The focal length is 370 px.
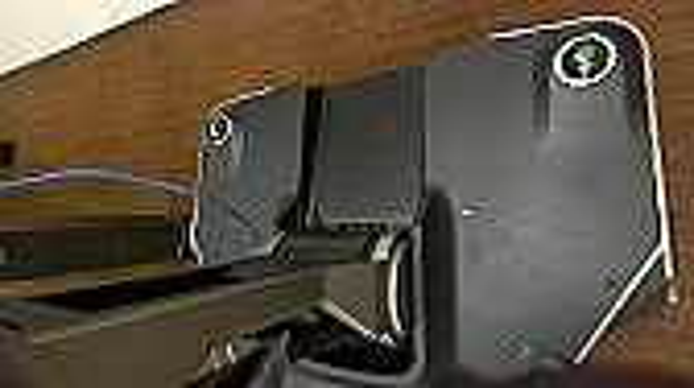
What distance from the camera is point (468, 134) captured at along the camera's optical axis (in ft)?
1.46

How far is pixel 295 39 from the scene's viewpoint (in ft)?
3.03

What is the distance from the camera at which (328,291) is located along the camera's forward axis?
322 millimetres

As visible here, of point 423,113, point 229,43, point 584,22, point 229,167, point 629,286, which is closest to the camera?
point 629,286

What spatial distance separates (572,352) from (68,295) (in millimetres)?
426

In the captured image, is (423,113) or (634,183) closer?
(634,183)

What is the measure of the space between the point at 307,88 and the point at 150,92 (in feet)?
2.80

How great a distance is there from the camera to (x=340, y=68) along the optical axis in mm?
853

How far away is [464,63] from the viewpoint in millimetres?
460

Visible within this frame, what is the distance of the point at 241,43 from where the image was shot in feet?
3.33

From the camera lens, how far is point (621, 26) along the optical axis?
0.38 metres

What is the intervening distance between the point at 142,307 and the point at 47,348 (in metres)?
0.04

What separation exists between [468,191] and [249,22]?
32.93 inches

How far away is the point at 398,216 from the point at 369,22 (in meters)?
0.53

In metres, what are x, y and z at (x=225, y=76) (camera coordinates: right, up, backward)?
(-0.335, 0.327, -1.035)

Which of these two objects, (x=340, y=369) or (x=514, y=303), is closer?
(x=514, y=303)

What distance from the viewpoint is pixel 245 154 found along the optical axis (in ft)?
2.05

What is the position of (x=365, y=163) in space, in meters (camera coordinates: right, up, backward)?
(0.028, 0.046, -0.550)

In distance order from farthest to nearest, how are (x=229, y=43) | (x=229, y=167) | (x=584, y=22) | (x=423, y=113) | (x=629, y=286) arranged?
(x=229, y=43) > (x=229, y=167) > (x=423, y=113) > (x=584, y=22) > (x=629, y=286)

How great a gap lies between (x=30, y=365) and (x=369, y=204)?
43.2 cm

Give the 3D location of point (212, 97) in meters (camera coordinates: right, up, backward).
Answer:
(-0.377, 0.275, -1.054)

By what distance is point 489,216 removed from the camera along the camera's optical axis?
42.0cm

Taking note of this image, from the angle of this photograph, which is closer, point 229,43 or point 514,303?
point 514,303
